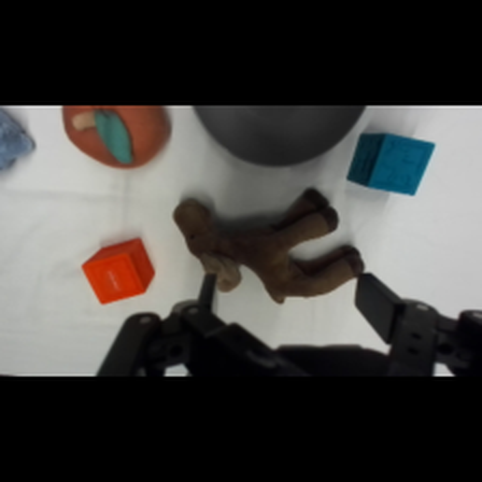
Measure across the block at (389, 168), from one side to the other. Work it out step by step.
Actual size ≈ 5.6 cm
Edge pixels: (385, 190), (397, 136)
Apparent size = sqrt((397 - 385)^2 + (190 - 136)^2) = 55 px
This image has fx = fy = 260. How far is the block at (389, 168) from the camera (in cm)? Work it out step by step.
Depth = focal length * actual size / apparent size = 260 * 5.6 / 55 = 26.5 cm
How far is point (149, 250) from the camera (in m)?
0.357
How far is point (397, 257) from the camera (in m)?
0.375
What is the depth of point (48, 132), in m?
0.301
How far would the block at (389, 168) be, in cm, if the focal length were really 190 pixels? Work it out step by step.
Depth = focal length * actual size / apparent size = 190 * 5.6 / 55 = 19.3 cm
